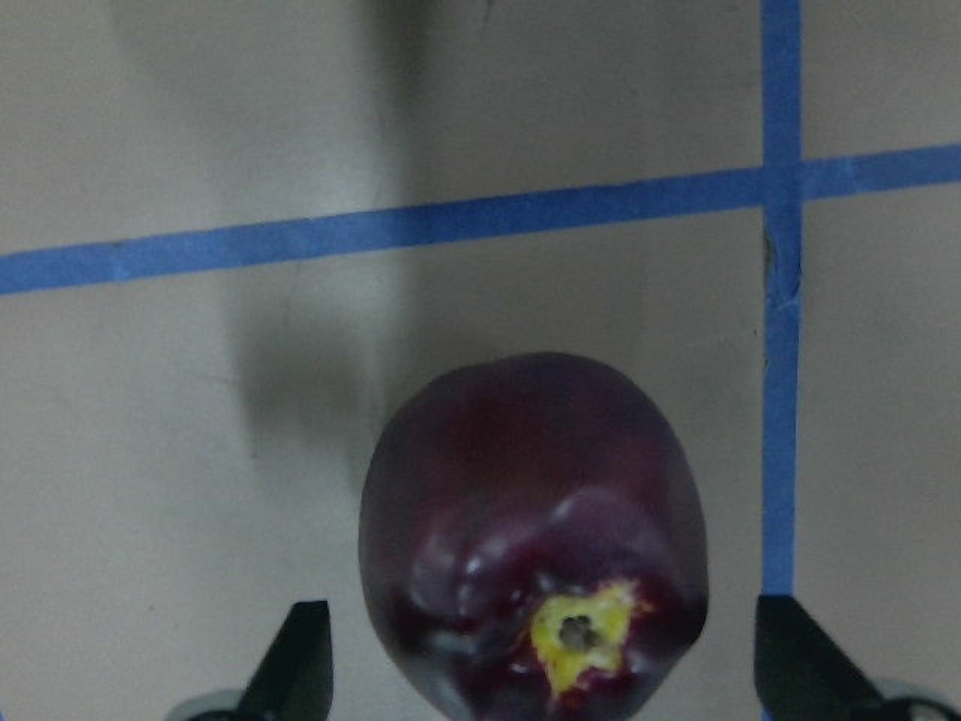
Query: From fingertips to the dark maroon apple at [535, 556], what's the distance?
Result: About 0.039 metres.
